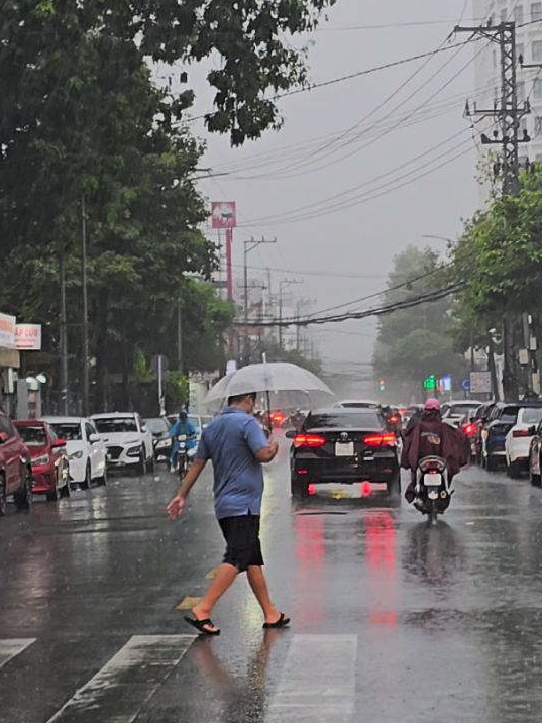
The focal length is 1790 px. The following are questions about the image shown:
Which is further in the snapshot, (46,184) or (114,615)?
(46,184)

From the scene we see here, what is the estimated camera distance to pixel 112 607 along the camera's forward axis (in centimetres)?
1406

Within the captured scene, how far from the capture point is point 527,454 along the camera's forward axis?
38.4 meters

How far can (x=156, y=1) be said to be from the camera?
3289 centimetres

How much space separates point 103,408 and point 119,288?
23.6 feet

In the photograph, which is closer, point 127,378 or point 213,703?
point 213,703

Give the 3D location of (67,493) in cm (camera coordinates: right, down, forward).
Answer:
(-406, 262, 3561)

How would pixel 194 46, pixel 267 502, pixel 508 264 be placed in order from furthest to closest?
pixel 508 264 > pixel 194 46 > pixel 267 502

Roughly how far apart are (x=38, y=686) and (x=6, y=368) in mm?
58553

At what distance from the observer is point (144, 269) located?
202ft

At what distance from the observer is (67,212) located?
37.3 metres

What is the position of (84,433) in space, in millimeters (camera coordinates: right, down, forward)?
(-4019, 1553, 38488)

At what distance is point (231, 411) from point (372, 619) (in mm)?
1819

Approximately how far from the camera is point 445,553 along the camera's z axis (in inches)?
718

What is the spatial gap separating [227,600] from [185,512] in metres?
12.6

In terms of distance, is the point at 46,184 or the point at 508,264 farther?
the point at 508,264

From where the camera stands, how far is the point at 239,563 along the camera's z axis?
12239 millimetres

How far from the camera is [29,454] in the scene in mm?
31768

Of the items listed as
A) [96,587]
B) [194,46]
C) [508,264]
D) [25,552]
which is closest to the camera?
[96,587]

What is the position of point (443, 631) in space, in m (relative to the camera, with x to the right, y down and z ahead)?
(1.17, 1.84, 12.17)

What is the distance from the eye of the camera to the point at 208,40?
3392 cm

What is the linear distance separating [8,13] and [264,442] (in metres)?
21.7

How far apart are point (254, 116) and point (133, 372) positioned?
149 feet
